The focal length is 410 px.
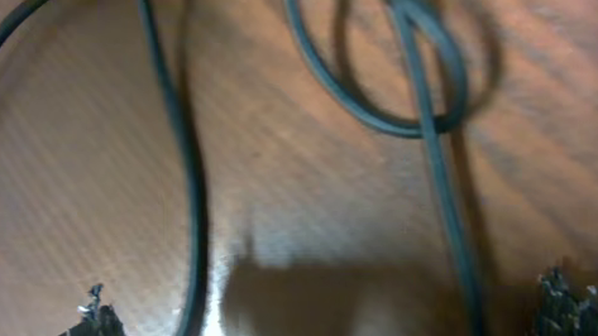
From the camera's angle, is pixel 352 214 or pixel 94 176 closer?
pixel 352 214

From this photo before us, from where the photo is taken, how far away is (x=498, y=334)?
95 mm

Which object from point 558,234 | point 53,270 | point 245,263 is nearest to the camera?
point 558,234

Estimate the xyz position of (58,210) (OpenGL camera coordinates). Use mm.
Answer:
(-84, -15, -146)

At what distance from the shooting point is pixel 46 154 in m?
0.151

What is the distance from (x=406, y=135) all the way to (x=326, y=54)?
3.4 centimetres

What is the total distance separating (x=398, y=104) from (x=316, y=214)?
38mm

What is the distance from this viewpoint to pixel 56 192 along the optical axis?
0.147m

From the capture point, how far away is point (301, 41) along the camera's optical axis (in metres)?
0.124

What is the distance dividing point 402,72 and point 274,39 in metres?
0.041

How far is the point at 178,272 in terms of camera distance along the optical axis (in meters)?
0.126

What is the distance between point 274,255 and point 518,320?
65 mm

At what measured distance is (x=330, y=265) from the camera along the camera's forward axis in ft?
0.365

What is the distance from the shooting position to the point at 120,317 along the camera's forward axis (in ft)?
0.428

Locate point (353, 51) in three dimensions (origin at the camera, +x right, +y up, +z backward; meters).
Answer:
(0.016, 0.034, -0.119)

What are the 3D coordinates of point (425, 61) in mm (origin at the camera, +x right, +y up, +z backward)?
(35, 29, -112)

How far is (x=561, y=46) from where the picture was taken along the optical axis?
0.332ft

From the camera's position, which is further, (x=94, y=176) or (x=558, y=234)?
(x=94, y=176)

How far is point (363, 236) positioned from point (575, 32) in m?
0.074

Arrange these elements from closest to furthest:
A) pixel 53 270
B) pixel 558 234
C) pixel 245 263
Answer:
pixel 558 234, pixel 245 263, pixel 53 270

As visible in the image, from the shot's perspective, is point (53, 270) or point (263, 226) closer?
point (263, 226)

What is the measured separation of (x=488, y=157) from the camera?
103mm

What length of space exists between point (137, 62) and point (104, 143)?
30 mm
